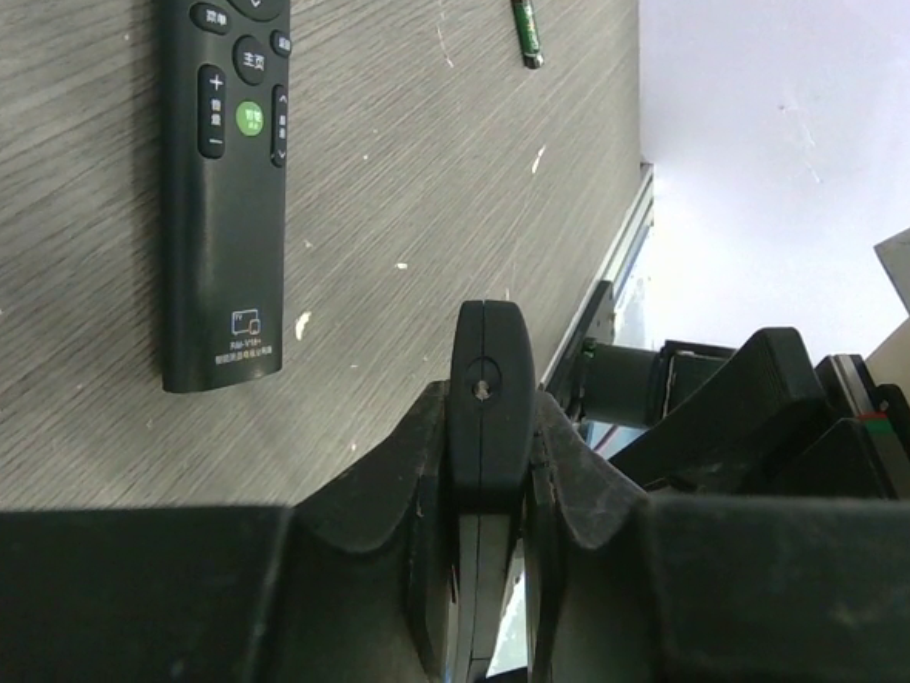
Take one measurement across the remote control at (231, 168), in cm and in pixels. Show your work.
True span: about 3.3 cm
Opposite edges: (161, 168), (284, 168)
Span in pixels = 284 - 161 = 123 px
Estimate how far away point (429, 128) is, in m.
0.289
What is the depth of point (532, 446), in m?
0.104
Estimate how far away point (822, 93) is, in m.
0.625
